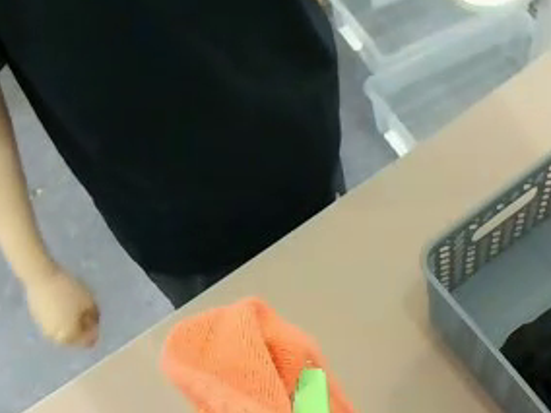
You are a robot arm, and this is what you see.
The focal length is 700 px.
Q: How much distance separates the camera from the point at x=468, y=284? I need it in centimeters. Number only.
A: 69.1
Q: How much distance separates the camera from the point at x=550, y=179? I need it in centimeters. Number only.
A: 64.2
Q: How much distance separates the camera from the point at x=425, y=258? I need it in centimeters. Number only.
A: 58.4
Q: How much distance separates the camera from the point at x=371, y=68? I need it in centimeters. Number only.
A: 185.8
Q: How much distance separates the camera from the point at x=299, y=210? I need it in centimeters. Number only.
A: 86.7
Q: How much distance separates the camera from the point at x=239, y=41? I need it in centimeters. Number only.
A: 61.2
